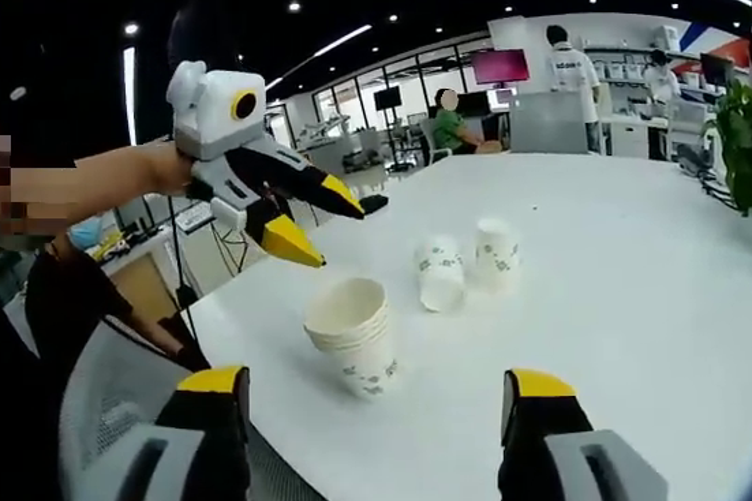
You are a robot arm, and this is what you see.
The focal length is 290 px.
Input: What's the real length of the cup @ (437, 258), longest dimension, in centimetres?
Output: close to 9.8 centimetres
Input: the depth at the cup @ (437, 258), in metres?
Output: 0.348 metres from the camera.
